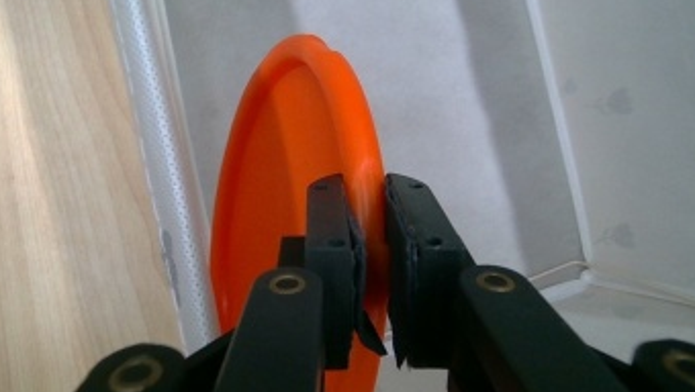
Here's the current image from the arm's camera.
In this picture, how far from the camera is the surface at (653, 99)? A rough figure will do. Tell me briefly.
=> The estimated depth of the surface at (653, 99) from the camera is 27 centimetres.
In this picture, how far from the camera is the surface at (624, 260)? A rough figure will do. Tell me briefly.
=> The estimated depth of the surface at (624, 260) from the camera is 32 centimetres.
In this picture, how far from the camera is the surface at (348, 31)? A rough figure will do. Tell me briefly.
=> The estimated depth of the surface at (348, 31) from the camera is 30 centimetres.
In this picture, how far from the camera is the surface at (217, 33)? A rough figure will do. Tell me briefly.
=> The estimated depth of the surface at (217, 33) from the camera is 28 centimetres.
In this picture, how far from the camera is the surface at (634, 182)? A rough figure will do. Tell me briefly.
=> The estimated depth of the surface at (634, 182) from the camera is 30 centimetres.
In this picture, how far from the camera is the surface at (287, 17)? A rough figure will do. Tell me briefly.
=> The estimated depth of the surface at (287, 17) from the camera is 29 centimetres.
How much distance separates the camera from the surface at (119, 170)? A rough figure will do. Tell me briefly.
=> From the viewpoint of this photo, the surface at (119, 170) is 27 centimetres away.
